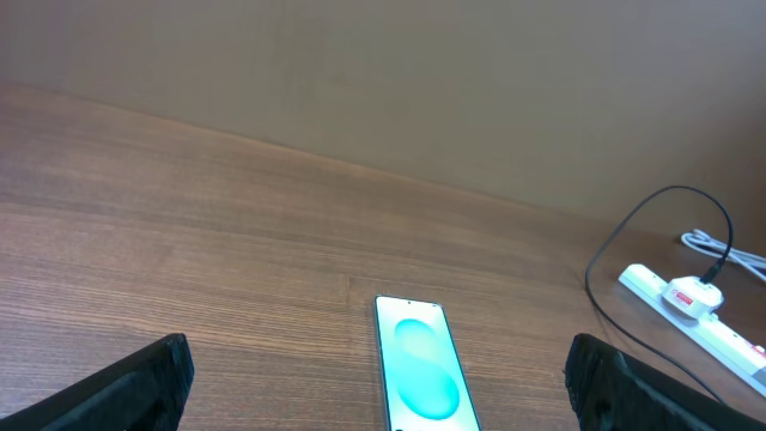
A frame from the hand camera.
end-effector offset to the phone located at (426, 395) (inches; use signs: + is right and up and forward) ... 1.3, -6.8, 5.0
